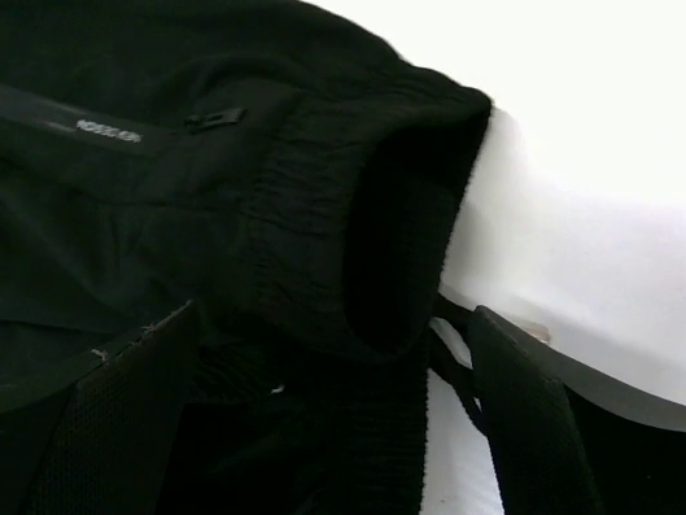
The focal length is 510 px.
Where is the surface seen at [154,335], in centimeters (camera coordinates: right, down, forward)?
(-4.3, 1.8, 11.8)

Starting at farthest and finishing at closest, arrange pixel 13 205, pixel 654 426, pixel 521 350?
pixel 13 205 → pixel 521 350 → pixel 654 426

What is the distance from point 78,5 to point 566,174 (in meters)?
0.221

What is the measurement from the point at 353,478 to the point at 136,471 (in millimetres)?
104

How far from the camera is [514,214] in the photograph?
19.2 centimetres

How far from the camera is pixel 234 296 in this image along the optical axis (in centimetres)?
16.5

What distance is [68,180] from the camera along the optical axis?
21.6cm

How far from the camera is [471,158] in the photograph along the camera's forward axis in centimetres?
18.5

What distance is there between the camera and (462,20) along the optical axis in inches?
7.78

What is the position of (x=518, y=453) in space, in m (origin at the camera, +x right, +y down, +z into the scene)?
(0.036, 0.040, 0.103)

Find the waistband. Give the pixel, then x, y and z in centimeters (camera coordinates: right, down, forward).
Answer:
(367, 241), at (0.9, -0.6, 18.2)

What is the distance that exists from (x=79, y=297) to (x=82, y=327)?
0.012 m

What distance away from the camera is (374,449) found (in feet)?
0.626

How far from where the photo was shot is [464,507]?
0.194 metres

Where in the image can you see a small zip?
(212, 116)

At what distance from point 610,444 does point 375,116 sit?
10.8 centimetres

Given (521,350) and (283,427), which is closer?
(521,350)

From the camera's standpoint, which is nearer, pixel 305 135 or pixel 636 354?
pixel 305 135

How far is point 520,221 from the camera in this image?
0.192 meters
